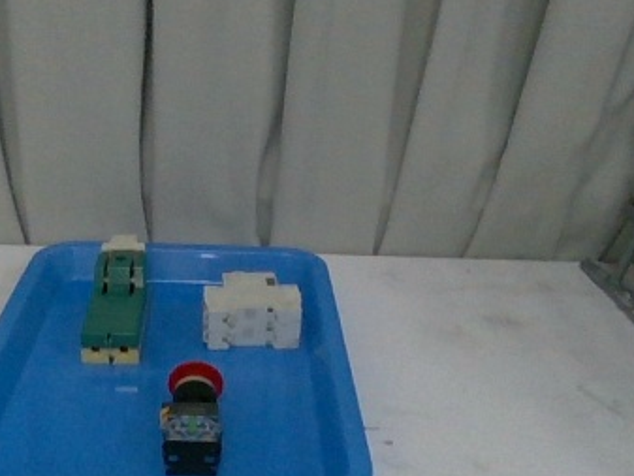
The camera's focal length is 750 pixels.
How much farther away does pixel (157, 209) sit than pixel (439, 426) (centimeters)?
About 18.7 cm
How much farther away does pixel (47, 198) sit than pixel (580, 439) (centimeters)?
About 16.7 cm
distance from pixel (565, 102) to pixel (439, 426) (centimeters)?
About 31.3 cm
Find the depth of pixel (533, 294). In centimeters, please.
About 72.5 cm
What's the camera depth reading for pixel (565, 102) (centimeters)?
About 68.6 cm
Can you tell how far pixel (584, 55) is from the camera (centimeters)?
About 66.8 cm
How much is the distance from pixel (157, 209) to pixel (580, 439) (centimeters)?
About 41.7 cm
